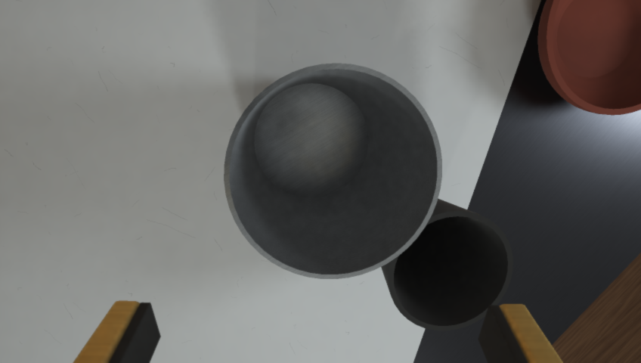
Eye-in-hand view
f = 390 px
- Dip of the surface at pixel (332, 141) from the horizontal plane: 0 degrees
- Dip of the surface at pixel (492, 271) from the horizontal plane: 84 degrees
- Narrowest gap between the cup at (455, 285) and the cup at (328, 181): 9 millimeters
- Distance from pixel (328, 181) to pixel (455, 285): 109 millimeters
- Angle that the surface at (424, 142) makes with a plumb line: 1 degree
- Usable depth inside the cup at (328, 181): 118 millimeters
